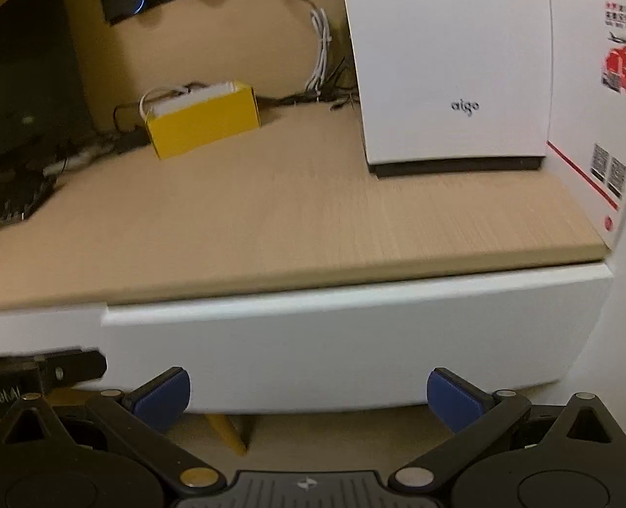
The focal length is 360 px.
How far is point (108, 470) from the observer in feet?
0.163

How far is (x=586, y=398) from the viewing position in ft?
0.233

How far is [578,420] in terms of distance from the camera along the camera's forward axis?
0.066 metres

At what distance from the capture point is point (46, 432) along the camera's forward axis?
56mm

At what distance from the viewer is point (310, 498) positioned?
0.159ft

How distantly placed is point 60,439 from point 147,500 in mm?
28

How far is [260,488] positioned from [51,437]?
4.7 centimetres

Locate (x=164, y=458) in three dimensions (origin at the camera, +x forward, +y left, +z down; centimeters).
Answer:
(5.7, 2.9, 3.8)

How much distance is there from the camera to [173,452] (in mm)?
60

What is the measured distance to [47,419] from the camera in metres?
0.061

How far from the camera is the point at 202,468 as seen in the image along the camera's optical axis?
5.5 cm

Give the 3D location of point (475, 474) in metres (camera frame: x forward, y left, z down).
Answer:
(0.051, -0.029, 0.038)

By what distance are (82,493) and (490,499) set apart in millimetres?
68

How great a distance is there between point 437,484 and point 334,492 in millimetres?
18

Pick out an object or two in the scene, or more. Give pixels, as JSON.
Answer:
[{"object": "dark monitor", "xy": [5, 96]}, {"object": "printed card", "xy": [607, 101]}, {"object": "white computer case", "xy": [450, 62]}]
